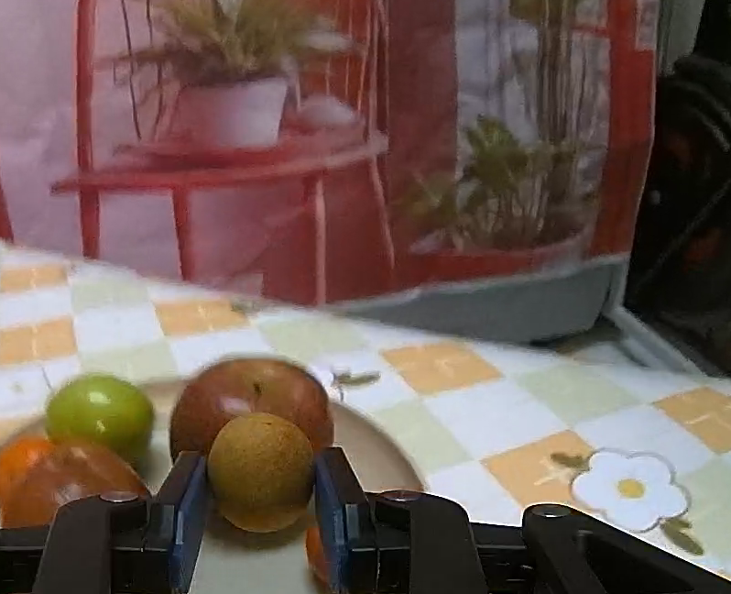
Say the depth of the spot at pixel (300, 592).
9.1 inches
If you stretched a string from the spot at pixel (300, 592) straight to the spot at pixel (540, 488), how long would it be?
4.6 inches
How far off is the spot at pixel (505, 409) from whoever took this picture?
13.5 inches
The spot at pixel (649, 563) or the spot at pixel (665, 423), farther from camera?
the spot at pixel (665, 423)
Work out whether the spot at pixel (540, 488) or the spot at pixel (623, 183) is the more distant one.
the spot at pixel (623, 183)
From the camera, how far is the spot at pixel (16, 261)?
20.0 inches
What's the spatial distance between the spot at pixel (649, 563) and the spot at pixel (623, 183)?
45.6 inches
